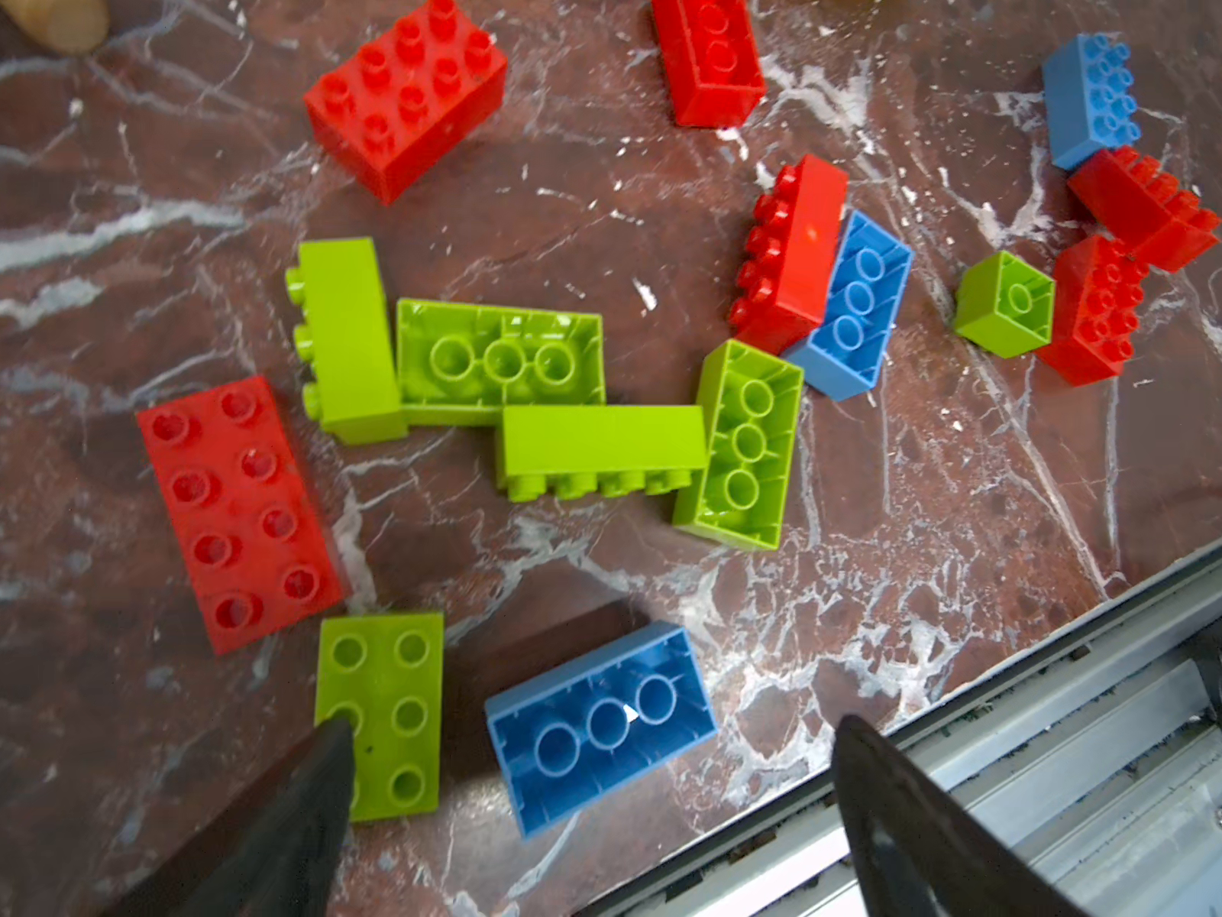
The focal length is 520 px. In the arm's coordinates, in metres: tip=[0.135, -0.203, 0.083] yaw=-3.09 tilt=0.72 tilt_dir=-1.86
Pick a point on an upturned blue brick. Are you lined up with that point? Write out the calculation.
Upturned blue brick: pixel (598, 715)
Spot straight below the gripper: (527, 685)
Offset right in the picture: about 0.023 m
Offset up in the picture: about -0.010 m
Picture right, in the arm's axes = (cos(yaw), sin(yaw)) = (cos(-3.09), sin(-3.09)) = (-0.999, -0.052)
Picture up, in the arm's axes = (-sin(yaw), cos(yaw)) = (0.052, -0.999)
Move = offset right * picture right + offset up * picture up = 0.023 * (-0.999, -0.052) + (-0.010) * (0.052, -0.999) = (-0.023, 0.009) m
Goal = tip + move = (0.135, -0.203) + (-0.023, 0.009) = (0.112, -0.194) m
Distance to move = sqrt((-0.023)^2 + 0.009^2) = 0.025 m
Lined up (within 0.02 m)? 0.025 >= 0.02, so no
